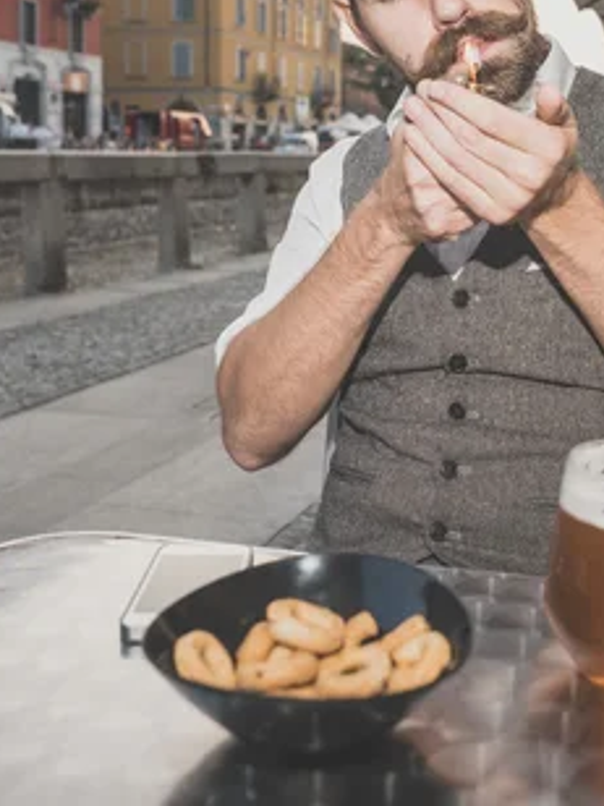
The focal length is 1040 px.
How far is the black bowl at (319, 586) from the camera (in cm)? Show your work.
Endpoints: (141, 644), (472, 644)
Real span ≈ 25.6 cm
Span in the image = 472 − 141 = 331 px
Distance from the camera = focal length × real span / span in the image = 1040 × 25.6 / 331 = 80.4 cm
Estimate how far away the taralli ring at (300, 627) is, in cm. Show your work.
Endpoints: (265, 615), (345, 637)
Real span ≈ 6.2 cm
Span in the image = √((345 − 265)² + (637 − 615)²) = 83 px
Distance from the camera = focal length × real span / span in the image = 1040 × 6.2 / 83 = 77.7 cm
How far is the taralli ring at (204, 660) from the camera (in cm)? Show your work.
Endpoints: (172, 660), (233, 660)
Real span ≈ 4.3 cm
Span in the image = 233 − 172 = 61 px
Distance from the camera = focal length × real span / span in the image = 1040 × 4.3 / 61 = 73.3 cm
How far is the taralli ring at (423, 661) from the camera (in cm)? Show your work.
Endpoints: (386, 681), (451, 653)
Real span ≈ 4.9 cm
Span in the image = √((451 − 386)² + (681 − 653)²) = 71 px
Distance from the camera = focal length × real span / span in the image = 1040 × 4.9 / 71 = 71.8 cm
